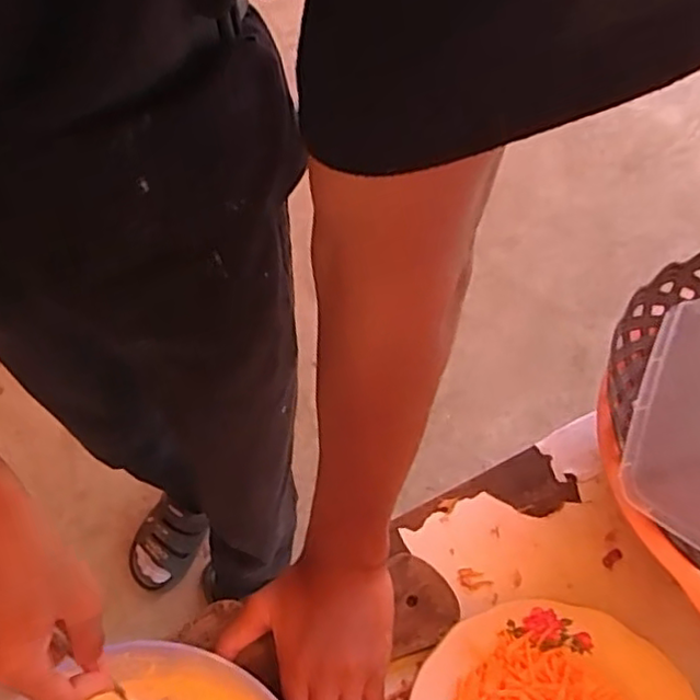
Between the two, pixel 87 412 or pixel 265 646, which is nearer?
pixel 265 646

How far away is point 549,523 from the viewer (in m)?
0.526

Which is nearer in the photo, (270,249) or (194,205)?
(194,205)

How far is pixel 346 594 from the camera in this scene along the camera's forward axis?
1.466 ft

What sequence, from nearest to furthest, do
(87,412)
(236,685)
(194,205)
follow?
(236,685), (194,205), (87,412)

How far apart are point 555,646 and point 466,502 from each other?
0.379 feet

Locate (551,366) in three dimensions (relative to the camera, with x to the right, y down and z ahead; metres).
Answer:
(0.388, 0.042, 1.466)

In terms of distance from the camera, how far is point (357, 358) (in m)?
0.300

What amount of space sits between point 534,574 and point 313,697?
18.4 centimetres

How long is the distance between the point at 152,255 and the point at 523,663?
366mm

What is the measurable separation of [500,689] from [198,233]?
0.359 metres

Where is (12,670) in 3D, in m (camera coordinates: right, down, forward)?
(-0.171, 0.162, 0.315)

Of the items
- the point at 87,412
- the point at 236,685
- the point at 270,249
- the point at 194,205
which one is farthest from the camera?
the point at 87,412

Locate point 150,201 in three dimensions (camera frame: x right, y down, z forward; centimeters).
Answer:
(-12.8, -9.3, 44.1)

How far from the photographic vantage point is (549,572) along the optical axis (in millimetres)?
508

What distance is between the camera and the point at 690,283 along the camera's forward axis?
509mm

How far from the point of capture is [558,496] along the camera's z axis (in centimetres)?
53.5

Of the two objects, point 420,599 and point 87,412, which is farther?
point 87,412

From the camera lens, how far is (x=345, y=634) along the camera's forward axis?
433 mm

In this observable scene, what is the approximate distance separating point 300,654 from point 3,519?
207mm

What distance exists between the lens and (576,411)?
136.3 cm

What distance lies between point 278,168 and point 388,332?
24.3cm

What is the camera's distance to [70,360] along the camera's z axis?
57.8 centimetres
